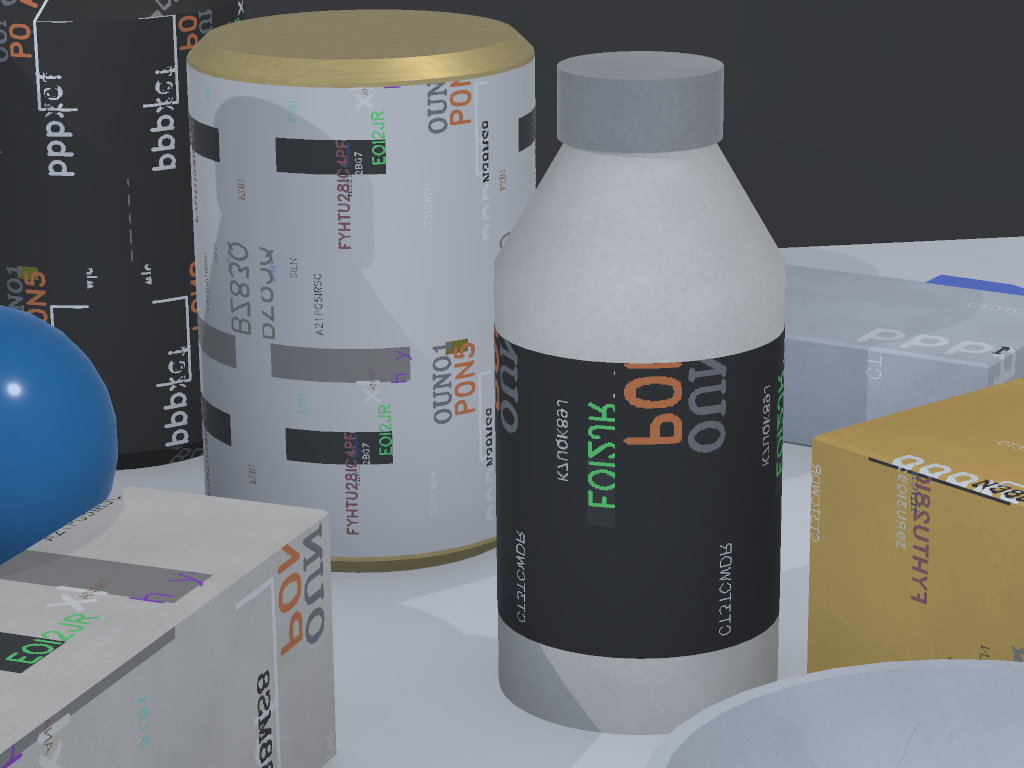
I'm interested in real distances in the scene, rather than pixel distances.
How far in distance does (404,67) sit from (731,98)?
57.6 centimetres

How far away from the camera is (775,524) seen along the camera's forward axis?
1.659ft

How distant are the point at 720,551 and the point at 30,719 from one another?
14.9cm

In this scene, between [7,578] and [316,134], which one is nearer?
[7,578]

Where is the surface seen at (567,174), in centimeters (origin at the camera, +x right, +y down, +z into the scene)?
(1.0, -3.7, 48.8)

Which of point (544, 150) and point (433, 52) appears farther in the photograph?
point (544, 150)

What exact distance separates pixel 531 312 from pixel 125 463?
190 mm

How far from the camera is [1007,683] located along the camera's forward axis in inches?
17.06

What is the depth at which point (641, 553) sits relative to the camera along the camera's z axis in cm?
48.9

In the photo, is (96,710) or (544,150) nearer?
(96,710)

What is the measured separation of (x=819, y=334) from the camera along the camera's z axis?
2.157ft

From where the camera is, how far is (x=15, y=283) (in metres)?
0.634

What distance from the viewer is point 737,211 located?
48.8cm

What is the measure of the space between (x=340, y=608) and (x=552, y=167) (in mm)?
117

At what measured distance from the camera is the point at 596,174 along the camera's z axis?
1.587 feet

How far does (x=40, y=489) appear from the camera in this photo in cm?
54.9

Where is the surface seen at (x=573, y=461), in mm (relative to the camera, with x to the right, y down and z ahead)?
(11, 14, 488)
